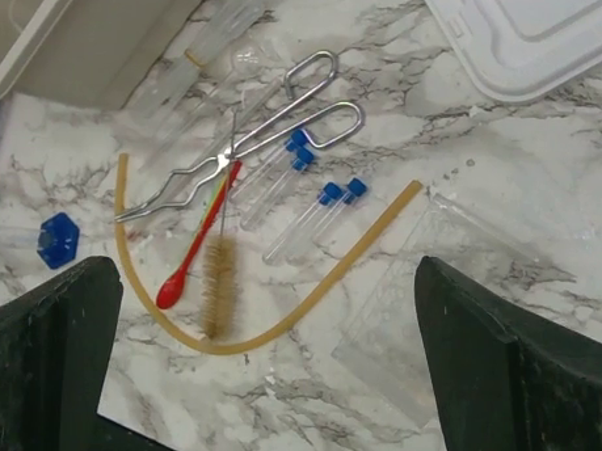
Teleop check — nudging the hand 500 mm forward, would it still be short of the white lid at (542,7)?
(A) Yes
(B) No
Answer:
B
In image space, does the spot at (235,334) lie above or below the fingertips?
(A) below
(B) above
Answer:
A
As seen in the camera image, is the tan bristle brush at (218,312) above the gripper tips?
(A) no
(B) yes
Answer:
A
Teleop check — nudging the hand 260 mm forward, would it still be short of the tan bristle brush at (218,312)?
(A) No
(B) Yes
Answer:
A
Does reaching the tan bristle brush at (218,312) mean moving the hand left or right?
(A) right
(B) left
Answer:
B
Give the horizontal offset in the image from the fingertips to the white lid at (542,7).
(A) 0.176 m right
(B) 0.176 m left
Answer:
A
